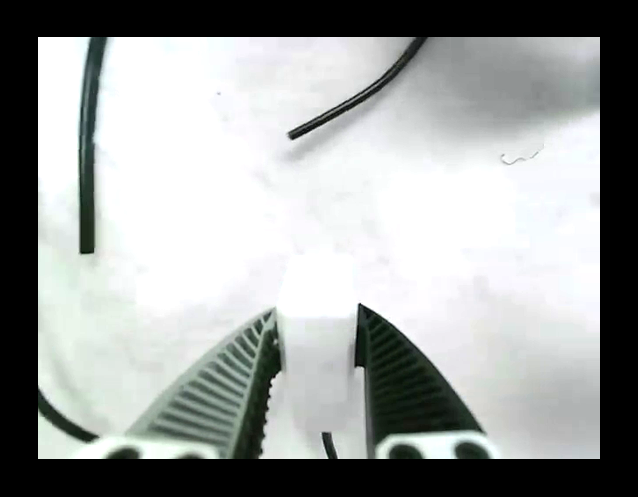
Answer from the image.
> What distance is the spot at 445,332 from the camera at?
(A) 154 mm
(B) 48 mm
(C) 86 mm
A
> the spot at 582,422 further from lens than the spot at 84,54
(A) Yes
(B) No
A
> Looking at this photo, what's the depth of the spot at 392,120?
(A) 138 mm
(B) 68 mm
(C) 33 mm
A
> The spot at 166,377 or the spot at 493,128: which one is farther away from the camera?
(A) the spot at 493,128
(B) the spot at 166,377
B
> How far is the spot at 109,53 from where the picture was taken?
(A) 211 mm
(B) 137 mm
B
